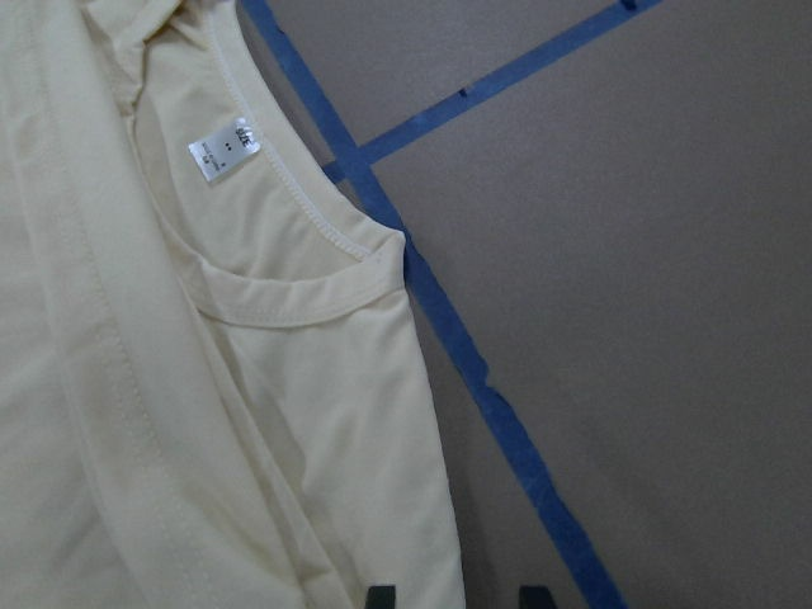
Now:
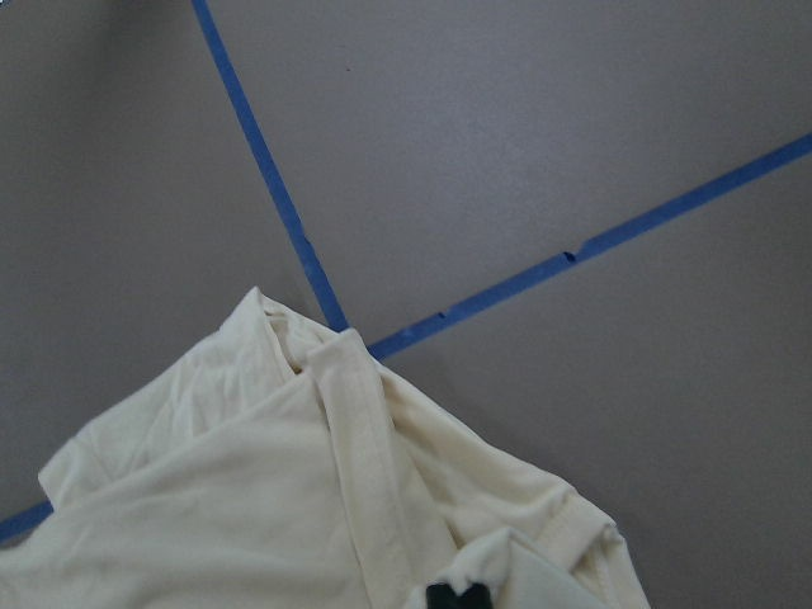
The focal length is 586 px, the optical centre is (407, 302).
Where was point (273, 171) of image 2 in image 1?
out of view
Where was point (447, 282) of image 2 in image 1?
[467, 54]
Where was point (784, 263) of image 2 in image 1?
out of view
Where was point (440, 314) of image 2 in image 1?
[461, 92]
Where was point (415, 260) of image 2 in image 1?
[422, 34]
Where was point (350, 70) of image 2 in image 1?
out of view
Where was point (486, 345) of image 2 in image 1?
[526, 122]
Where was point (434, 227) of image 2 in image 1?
out of view
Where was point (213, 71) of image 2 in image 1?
out of view
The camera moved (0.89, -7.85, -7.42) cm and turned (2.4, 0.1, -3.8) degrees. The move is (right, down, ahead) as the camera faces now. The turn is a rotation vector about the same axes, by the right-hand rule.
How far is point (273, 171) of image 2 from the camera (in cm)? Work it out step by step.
Same point in image 1: out of view, so can't triangulate
Depth by eye ≈ 36.4 cm
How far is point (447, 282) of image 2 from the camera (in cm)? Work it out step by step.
Same point in image 1: (467, 54)
Lens distortion: small
With the camera's turn undone = (467, 54) rotated by (-2.4, -0.1, 3.8) degrees = (480, 87)
Shift in y = 87 − 282 = -195 px
Pixels from centre = 87 − 302 = -215 px
Depth = (focal length × move down − pixels from centre × move ahead) ÷ shift = (586 × (-7.85) − (-215) × (-7.42)) ÷ (-195) = (-4600.1 − 1595.3) ÷ (-195) = -6195.4 ÷ (-195) = 31.8 cm
